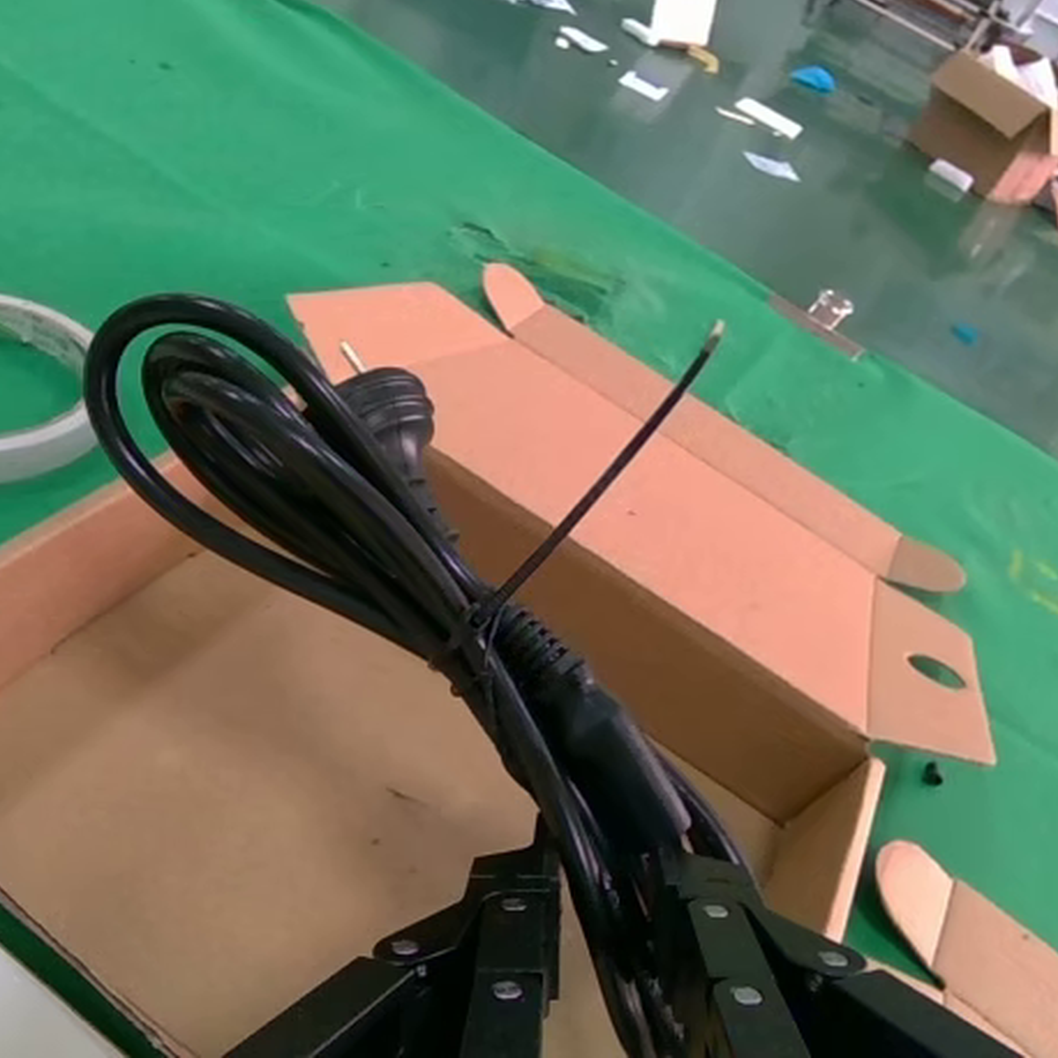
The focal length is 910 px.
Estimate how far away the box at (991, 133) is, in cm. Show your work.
Actual size ≈ 60.0 cm
Opposite edges: (928, 100), (1057, 168)
Apparent size = sqrt((1057 - 928)^2 + (168 - 100)^2) = 146 px
Distance from the camera = focal length * actual size / apparent size = 910 * 60.0 / 146 = 374.0 cm
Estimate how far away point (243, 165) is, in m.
0.526
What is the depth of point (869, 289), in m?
2.906
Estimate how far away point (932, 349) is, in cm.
277.0
